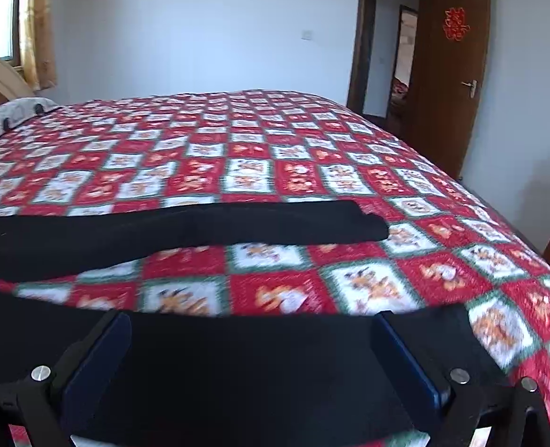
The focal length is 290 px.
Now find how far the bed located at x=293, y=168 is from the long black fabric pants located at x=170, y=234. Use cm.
Roughly 31.4 centimetres
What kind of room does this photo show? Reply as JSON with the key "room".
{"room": "bedroom"}
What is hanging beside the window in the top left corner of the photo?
A yellowish curtain
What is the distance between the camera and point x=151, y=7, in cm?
Roughly 165.1 centimetres
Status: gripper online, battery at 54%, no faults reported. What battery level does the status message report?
54%
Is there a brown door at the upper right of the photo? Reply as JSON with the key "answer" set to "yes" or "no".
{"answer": "yes"}
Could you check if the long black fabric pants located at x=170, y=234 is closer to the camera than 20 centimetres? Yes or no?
No
